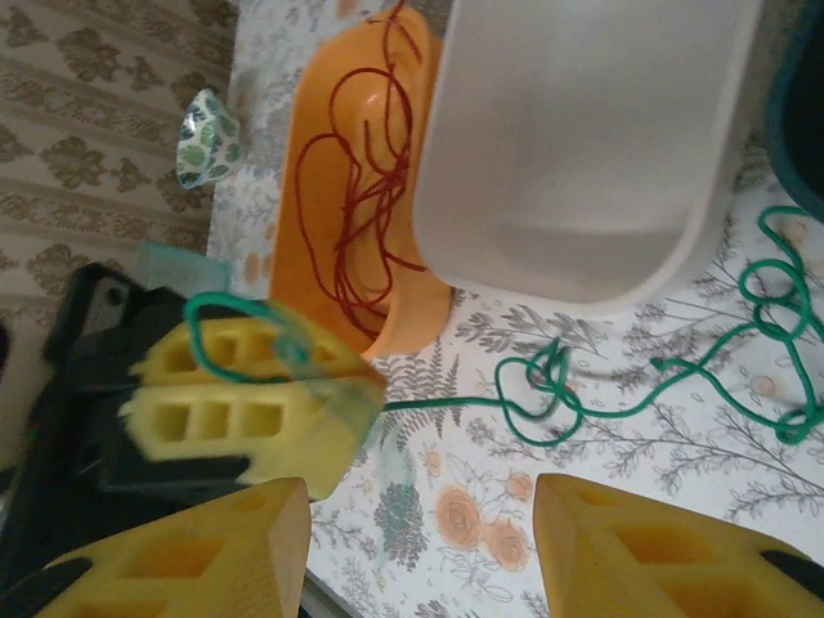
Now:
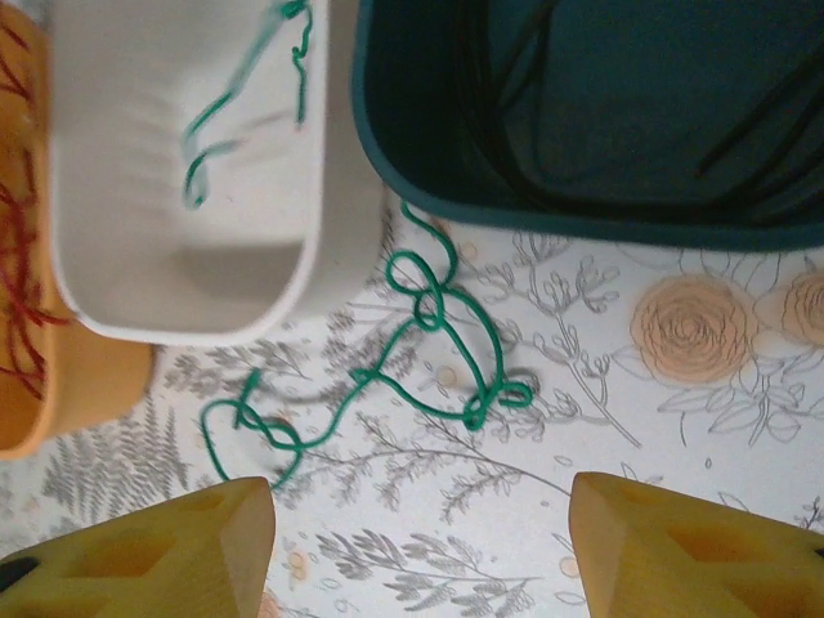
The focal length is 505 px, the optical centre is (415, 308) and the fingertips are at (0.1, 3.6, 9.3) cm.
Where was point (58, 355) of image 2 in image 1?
[401, 291]
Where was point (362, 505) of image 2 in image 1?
[636, 482]
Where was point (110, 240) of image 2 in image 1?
[451, 205]
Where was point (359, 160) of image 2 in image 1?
[733, 156]
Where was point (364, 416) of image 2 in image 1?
[658, 403]
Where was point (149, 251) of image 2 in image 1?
[479, 220]
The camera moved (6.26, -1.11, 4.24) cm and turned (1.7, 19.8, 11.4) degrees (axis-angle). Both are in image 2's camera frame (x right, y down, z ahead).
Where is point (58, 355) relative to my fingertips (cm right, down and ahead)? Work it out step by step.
Match in image 1: (401, 291)
Lens distortion: small
Corrected for the turn = (401, 291) rotated by (-1.7, -19.8, -11.4) degrees = (217, 327)
Parallax in x = 217 − 58 = 159 px
Pixels from centre = 217 − 415 = -198 px
Depth = (focal length × move right − pixels from centre × move ahead) ÷ parallax = (505 × 6.26 − (-198) × 4.24) ÷ 159 = (3161.3 − (-839.52)) ÷ 159 = 4000.82 ÷ 159 = 25.2 cm
Right of the camera ≈ -18.1 cm
Down from the camera ≈ 2.4 cm
Offset = (right, down, depth) − fingertips = (-18.1, 2.4, 25.2) − (0.1, 3.6, 9.3) = (-18.2, -1.2, 15.9) cm
Between the fingers? no
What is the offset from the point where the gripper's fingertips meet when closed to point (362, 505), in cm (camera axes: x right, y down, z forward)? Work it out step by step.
Match in image 1: (636, 482)
Lens distortion: small
Corrected for the turn = (636, 482) rotated by (-1.7, -19.8, -11.4) degrees = (479, 455)
Parallax in x = 479 − 362 = 117 px
Pixels from centre = 479 − 415 = 64 px
Depth = (focal length × move right − pixels from centre × move ahead) ÷ parallax = (505 × 6.26 − 64 × 4.24) ÷ 117 = (3161.3 − 271.36) ÷ 117 = 2889.94 ÷ 117 = 24.7 cm
Right of the camera = (x − centre x) × depth ÷ focal length = (362 − 415) × 24.7 ÷ 505 = -2.6 cm
Down from the camera = (y − centre y) × depth ÷ focal length = (505 − 308) × 24.7 ÷ 505 = 9.6 cm
Offset = (right, down, depth) − fingertips = (-2.6, 9.6, 24.7) − (0.1, 3.6, 9.3) = (-2.7, 6.0, 15.4) cm
Between the fingers? no
